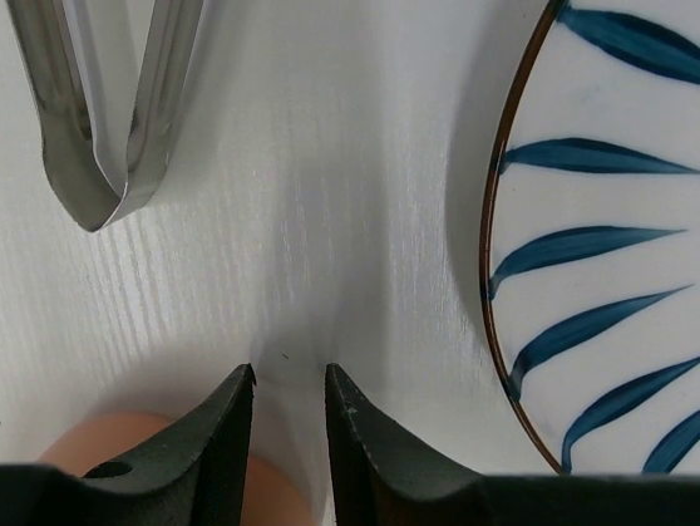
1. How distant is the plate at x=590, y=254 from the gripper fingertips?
8.7 centimetres
